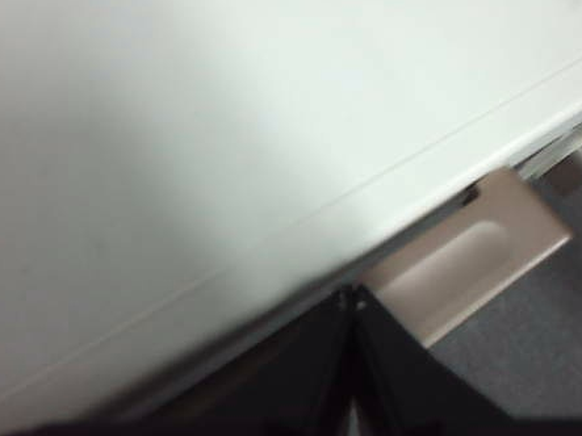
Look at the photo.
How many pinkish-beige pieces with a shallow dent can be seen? Just one
Given point x=459, y=46 and point x=132, y=419, return the one closer to the camera. Answer in a sentence. That's point x=132, y=419.
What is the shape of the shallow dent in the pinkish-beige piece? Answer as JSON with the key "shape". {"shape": "elongated oval"}
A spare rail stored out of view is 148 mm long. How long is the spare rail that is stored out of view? The spare rail is 148 mm long.
Estimate how far the spot at x=473, y=263 lies from point x=304, y=231 in the physical scene. (Unit: meters) Tell me briefly. Straight line: 0.045 meters.
Calculate the distance from point x=217, y=255 to point x=237, y=49. (Unit: meters) Tell me briefly. Approximately 0.054 meters.
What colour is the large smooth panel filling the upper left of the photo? The large smooth panel is white.
Compute the depth of the spot at x=473, y=263 in camera coordinates. (Unit: meters) Tell me briefly. About 0.148 meters from the camera.
